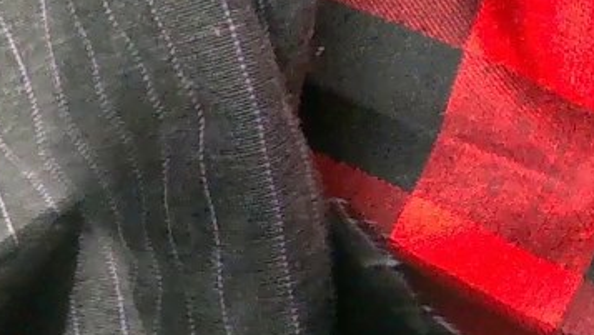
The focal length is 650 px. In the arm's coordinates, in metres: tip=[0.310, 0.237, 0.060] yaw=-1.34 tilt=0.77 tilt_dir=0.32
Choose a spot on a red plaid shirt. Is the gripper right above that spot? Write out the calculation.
Red plaid shirt: at (553, 165)
Where the gripper would land: (201, 210)
Error right in the picture: about 0.074 m
Error up in the picture: about 0.013 m
Picture right, in the arm's axes = (cos(yaw), sin(yaw)) = (cos(-1.34), sin(-1.34)) = (0.229, -0.973)
Picture up, in the arm's axes = (-sin(yaw), cos(yaw)) = (0.973, 0.229)
Move = error right * picture right + error up * picture up = 0.074 * (0.229, -0.973) + 0.013 * (0.973, 0.229) = (0.030, -0.069) m
Goal = tip + move = (0.310, 0.237) + (0.030, -0.069) = (0.340, 0.168) m
Distance to move = sqrt(0.030^2 + (-0.069)^2) = 0.075 m
Lined up (within 0.02 m)? 0.075 >= 0.02, so no
